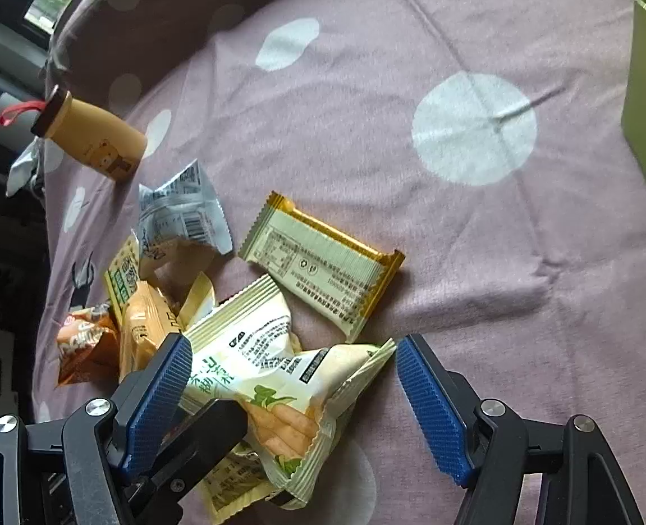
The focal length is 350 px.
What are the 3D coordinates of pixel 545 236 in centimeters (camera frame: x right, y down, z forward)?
(9.1, -0.9, 12.0)

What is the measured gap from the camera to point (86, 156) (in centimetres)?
30.3

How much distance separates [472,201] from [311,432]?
0.378 feet

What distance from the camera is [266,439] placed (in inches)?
4.48

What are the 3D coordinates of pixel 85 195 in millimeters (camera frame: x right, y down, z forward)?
(-337, -93, 402)

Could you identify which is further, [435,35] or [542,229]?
[435,35]

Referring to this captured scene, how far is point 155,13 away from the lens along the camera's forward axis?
0.349 meters

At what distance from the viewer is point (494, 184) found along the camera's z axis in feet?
0.453

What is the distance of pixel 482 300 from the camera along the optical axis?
0.415 ft

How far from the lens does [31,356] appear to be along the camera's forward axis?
1.438m

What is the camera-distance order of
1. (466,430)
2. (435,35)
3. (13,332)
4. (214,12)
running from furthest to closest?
(13,332) > (214,12) > (435,35) > (466,430)

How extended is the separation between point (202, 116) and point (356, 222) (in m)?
0.207

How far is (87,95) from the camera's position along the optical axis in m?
0.430

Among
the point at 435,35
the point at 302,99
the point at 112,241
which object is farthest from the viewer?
the point at 112,241

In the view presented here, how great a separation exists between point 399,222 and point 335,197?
40mm

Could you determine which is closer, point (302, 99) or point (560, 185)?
point (560, 185)

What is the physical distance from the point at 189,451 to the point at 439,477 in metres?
0.094

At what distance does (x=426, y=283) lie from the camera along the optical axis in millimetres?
142

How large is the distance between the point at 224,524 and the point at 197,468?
98mm

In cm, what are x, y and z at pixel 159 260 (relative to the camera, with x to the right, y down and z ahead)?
(-11.5, -0.1, 22.6)

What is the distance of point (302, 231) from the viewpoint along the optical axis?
0.175 metres

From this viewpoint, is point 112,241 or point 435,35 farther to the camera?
point 112,241

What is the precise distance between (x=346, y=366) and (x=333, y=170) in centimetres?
10.9
